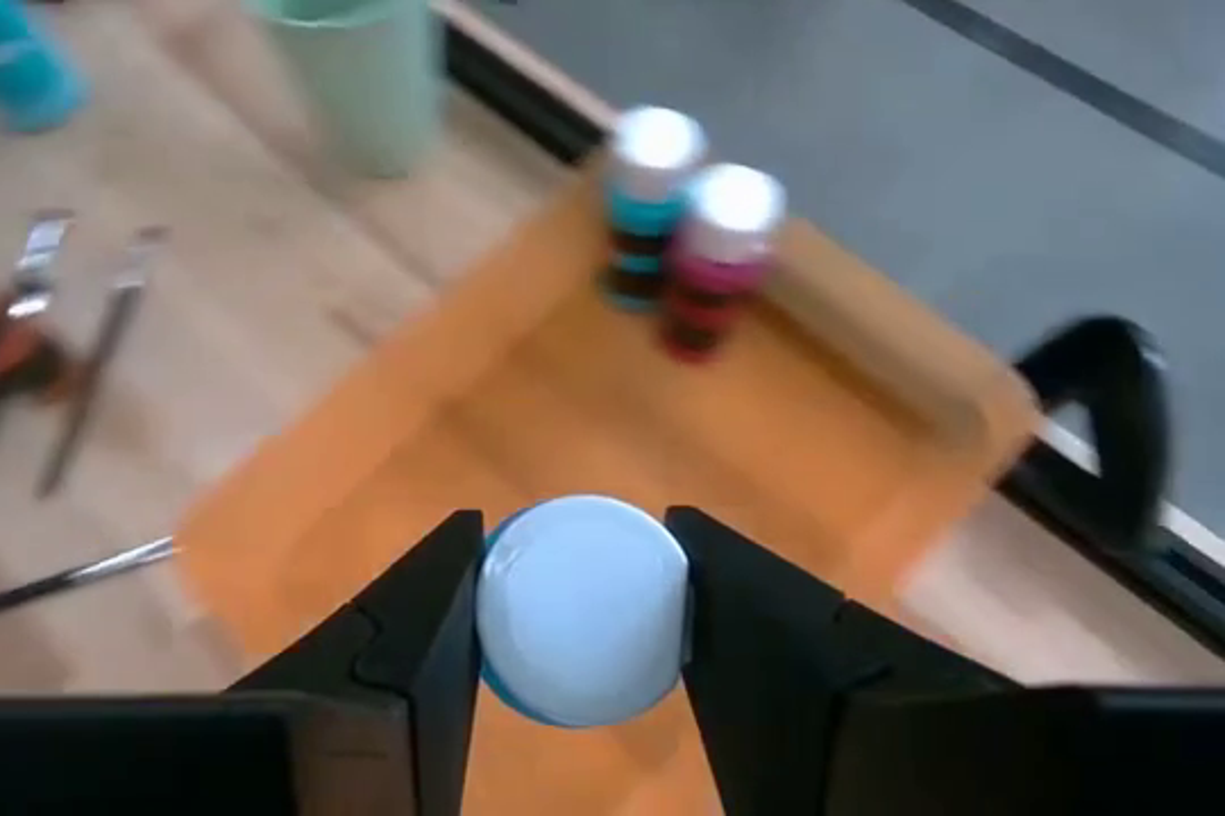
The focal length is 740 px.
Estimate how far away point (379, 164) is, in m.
0.37
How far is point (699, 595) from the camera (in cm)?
8.8
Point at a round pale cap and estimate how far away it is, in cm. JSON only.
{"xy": [584, 610], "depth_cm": 8.8}
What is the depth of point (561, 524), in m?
0.09
